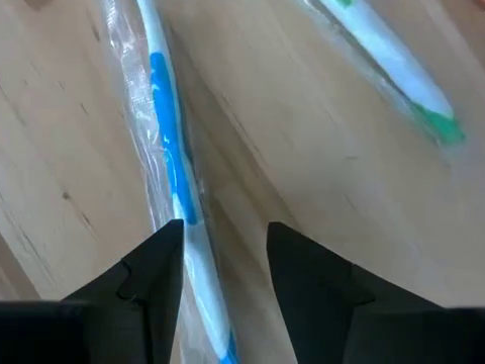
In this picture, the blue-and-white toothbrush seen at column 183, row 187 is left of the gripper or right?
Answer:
The blue-and-white toothbrush seen at column 183, row 187? left.
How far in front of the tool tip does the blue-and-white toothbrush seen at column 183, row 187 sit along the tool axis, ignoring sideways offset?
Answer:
Roughly 12 millimetres ahead of the tips.
